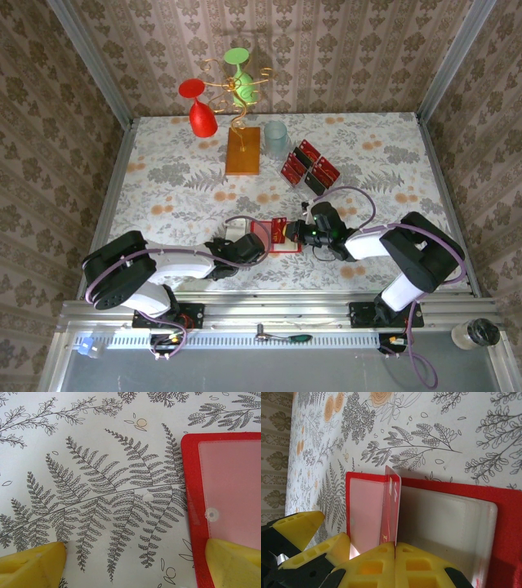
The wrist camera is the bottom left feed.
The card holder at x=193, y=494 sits 101 mm from the camera.
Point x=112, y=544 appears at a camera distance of 99 mm.
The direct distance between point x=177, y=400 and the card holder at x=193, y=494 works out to 78 mm.
